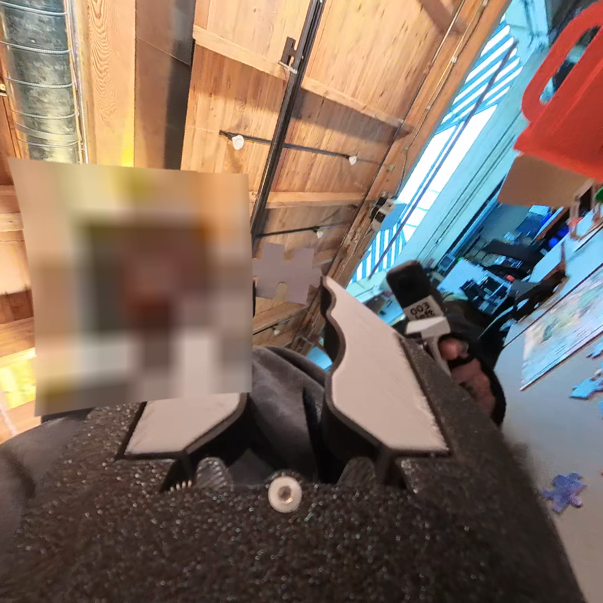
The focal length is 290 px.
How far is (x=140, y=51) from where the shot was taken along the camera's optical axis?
1.578 meters

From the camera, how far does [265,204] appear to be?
127.67 inches

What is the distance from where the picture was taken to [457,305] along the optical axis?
291.4 cm

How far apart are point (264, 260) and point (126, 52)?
2105mm

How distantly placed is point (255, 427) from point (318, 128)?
418.9 cm

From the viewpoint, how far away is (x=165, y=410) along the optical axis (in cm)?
6.9

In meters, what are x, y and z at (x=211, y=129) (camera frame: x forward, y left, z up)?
(2.750, 0.858, 1.619)

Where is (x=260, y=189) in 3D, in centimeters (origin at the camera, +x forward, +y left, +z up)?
(311.2, 44.8, 118.9)

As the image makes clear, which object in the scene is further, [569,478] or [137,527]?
[569,478]

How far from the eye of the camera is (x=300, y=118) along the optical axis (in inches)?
136.75

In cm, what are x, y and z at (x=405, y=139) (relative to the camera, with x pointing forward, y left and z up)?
(514.8, -177.4, 276.6)

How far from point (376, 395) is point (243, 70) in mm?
3351

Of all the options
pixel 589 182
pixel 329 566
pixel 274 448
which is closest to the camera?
pixel 329 566

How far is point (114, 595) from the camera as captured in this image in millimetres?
38

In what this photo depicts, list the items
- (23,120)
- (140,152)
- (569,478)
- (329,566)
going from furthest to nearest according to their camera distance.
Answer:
(140,152)
(23,120)
(569,478)
(329,566)

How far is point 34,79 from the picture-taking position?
3.997ft

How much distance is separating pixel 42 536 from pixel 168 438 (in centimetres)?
2.4

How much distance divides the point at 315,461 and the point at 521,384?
33.7 centimetres

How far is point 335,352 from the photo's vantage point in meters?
0.101

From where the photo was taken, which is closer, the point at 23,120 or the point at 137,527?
the point at 137,527

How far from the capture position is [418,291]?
1.203ft

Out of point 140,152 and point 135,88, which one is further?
point 140,152

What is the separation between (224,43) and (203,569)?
2.917m
